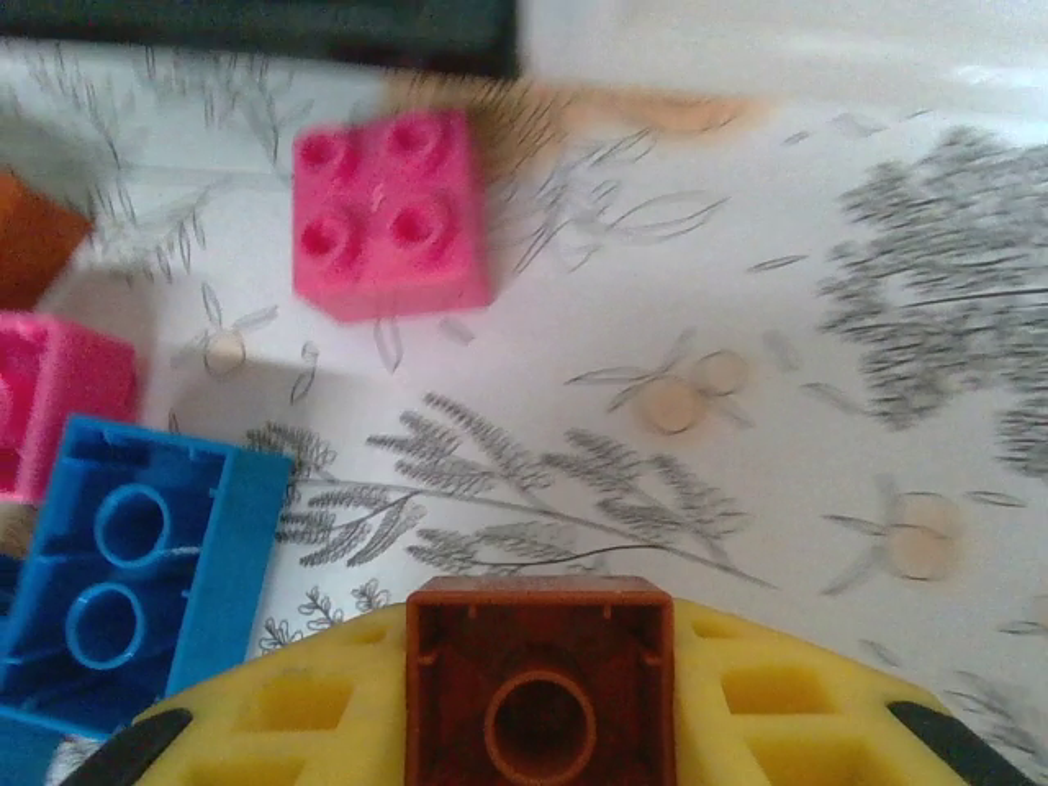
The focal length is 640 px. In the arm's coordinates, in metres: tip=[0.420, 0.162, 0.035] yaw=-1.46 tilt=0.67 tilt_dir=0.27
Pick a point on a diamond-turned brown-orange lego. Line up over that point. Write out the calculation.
Diamond-turned brown-orange lego: pixel (541, 678)
Spot straight below the gripper: (536, 636)
Error right in the image ≈ 0.003 m
Error up in the image ≈ -0.001 m
Image right, in the arm's axes = (cos(yaw), sin(yaw)) = (cos(-1.46), sin(-1.46)) = (0.111, -0.994)
Image up, in the arm's axes = (-sin(yaw), cos(yaw)) = (0.994, 0.111)
Move = error right × image right + error up × image up = 0.003 × (0.111, -0.994) + (-0.001) × (0.994, 0.111) = (-0.001, -0.003) m
New position = tip + move = (0.420, 0.162) + (-0.001, -0.003) = (0.419, 0.159) m
Distance to move = √((-0.001)² + (-0.003)²) = 0.003 m
Lined up already (within 0.02 m)? 0.003 < 0.02, so yes
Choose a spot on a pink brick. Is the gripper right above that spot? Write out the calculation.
Pink brick: pixel (390, 189)
Spot straight below the gripper: (536, 636)
Error right in the image ≈ -0.024 m
Error up in the image ≈ 0.073 m
Image right, in the arm's axes = (cos(yaw), sin(yaw)) = (cos(-1.46), sin(-1.46)) = (0.111, -0.994)
Image up, in the arm's axes = (-sin(yaw), cos(yaw)) = (0.994, 0.111)
Move = error right × image right + error up × image up = -0.024 × (0.111, -0.994) + 0.073 × (0.994, 0.111) = (0.070, 0.032) m
New position = tip + move = (0.420, 0.162) + (0.070, 0.032) = (0.490, 0.194) m
Distance to move = √(0.070² + 0.032²) = 0.077 m
Lined up (within 0.02 m)? 0.077 ≥ 0.02, so no
